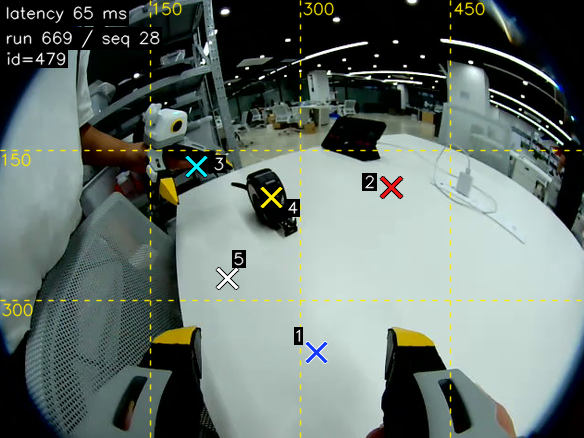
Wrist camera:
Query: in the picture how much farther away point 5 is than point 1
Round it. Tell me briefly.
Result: Roughly 4 in.
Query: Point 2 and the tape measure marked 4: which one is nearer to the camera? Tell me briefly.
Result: The tape measure marked 4 is in front.
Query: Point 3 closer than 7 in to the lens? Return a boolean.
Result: false
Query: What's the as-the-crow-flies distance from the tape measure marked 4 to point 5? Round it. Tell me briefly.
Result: Just about 6 in.
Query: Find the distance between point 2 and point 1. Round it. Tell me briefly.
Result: approx 14 in
